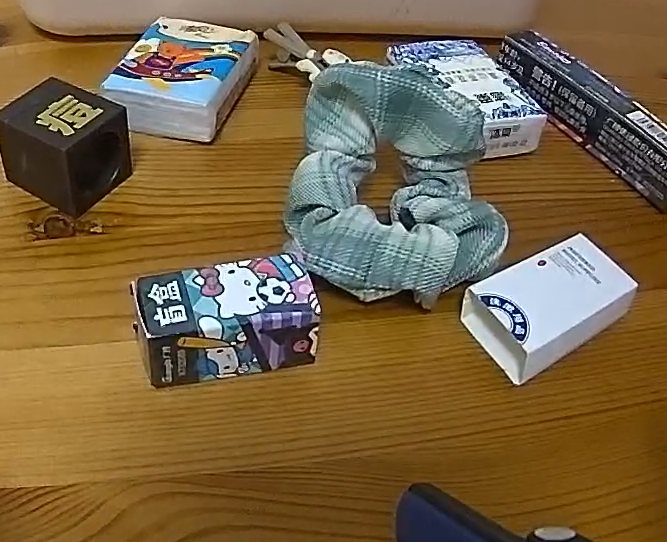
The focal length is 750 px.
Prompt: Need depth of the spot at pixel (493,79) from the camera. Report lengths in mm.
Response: 316mm

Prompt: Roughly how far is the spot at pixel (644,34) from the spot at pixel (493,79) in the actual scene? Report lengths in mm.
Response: 191mm

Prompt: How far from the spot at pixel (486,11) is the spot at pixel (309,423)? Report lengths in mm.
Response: 244mm

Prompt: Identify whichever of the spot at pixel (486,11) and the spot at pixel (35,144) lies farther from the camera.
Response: the spot at pixel (486,11)

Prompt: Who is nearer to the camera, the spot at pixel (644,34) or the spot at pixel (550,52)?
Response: the spot at pixel (550,52)

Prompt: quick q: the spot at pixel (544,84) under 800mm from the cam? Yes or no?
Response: yes

